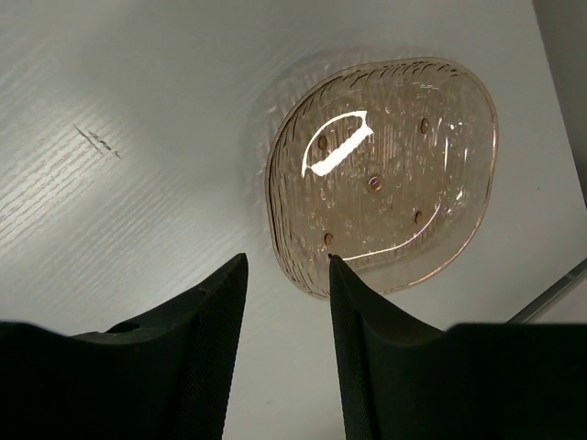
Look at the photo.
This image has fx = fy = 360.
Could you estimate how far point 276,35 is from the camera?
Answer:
~17.4 centimeters
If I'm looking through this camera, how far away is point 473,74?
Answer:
~21.2 centimeters
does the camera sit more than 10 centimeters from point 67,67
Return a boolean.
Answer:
True
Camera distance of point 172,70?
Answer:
~16.5 centimeters
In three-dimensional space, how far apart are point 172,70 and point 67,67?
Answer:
~4.3 centimeters
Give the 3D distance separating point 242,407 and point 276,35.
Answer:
~25.3 centimeters
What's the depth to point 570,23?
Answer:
~22.5 centimeters
